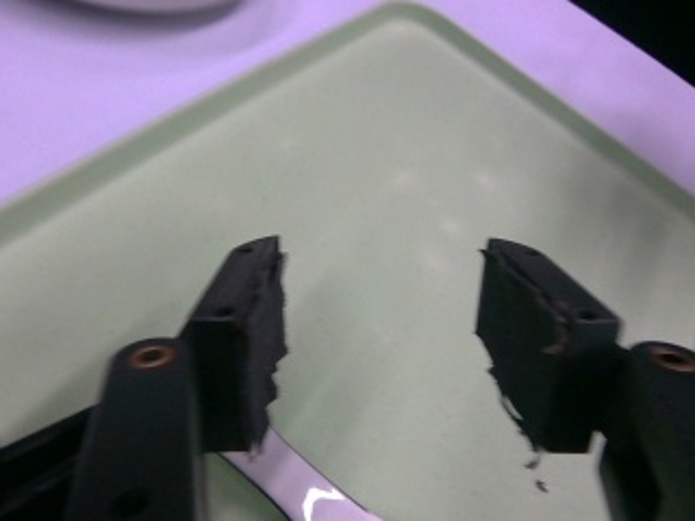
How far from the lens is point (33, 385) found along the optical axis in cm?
13.8

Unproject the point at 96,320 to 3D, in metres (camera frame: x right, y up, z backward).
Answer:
(-0.083, -0.020, -0.153)

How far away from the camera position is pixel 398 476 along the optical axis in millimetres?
160

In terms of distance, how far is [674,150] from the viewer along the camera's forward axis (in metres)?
0.357

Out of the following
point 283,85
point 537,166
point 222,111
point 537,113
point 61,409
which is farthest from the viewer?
point 537,113

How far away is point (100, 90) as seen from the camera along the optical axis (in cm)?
20.9

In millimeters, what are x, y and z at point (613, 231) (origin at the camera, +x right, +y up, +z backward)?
(153, 17, -273)

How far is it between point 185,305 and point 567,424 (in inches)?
5.09

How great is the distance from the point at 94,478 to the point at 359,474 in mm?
120

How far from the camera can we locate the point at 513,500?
0.554 feet

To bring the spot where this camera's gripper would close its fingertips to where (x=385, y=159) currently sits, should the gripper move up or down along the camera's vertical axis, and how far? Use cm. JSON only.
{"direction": "up", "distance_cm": 5.9}

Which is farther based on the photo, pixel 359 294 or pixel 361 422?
pixel 359 294

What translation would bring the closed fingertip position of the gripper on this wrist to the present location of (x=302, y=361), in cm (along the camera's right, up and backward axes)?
(-2.4, -2.9, -5.6)

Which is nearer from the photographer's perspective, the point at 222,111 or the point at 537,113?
the point at 222,111

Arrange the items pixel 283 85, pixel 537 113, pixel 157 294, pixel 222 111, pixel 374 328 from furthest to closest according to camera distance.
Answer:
pixel 537 113 > pixel 283 85 > pixel 222 111 > pixel 374 328 > pixel 157 294

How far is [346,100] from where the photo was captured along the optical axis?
0.255m

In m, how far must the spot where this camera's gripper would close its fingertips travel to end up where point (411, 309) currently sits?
0.087

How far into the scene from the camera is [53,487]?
0.061m

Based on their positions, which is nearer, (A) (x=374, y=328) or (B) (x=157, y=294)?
(B) (x=157, y=294)

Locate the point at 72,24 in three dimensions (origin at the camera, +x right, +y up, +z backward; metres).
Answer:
(-0.133, 0.114, -0.224)

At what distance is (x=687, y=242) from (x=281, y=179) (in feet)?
0.832

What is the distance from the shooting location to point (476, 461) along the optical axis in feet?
0.564

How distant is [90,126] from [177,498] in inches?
7.56

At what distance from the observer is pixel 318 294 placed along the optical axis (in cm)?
18.7

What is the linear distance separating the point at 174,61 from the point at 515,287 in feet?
0.704

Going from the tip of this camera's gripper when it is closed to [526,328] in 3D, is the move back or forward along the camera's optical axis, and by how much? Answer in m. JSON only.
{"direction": "back", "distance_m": 0.029}

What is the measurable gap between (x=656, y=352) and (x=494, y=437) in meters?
0.120
